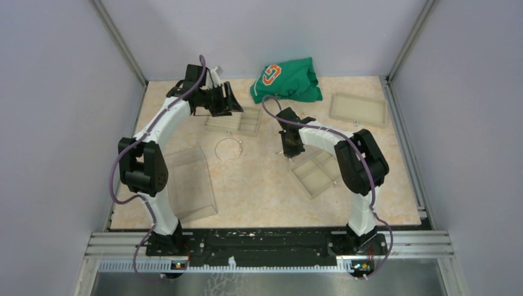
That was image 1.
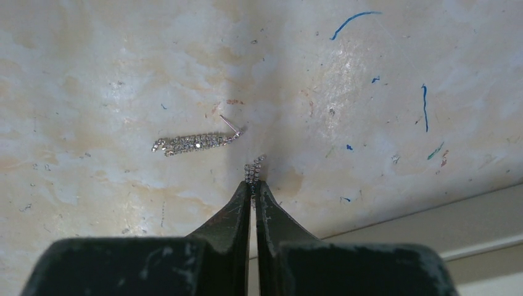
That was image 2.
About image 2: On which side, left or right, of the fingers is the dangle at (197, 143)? Left
